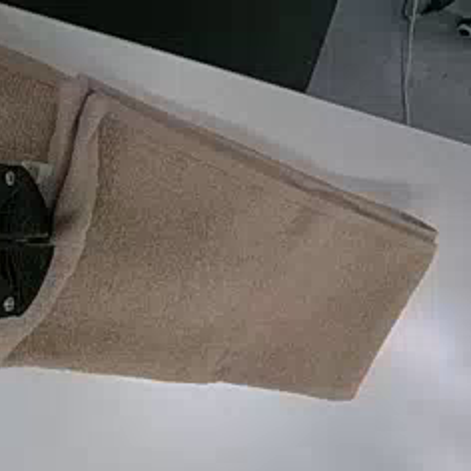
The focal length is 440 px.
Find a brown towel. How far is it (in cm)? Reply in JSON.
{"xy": [240, 284], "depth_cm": 31.6}
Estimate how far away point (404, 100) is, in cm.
141.5
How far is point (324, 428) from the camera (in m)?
0.485
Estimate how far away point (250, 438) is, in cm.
42.9
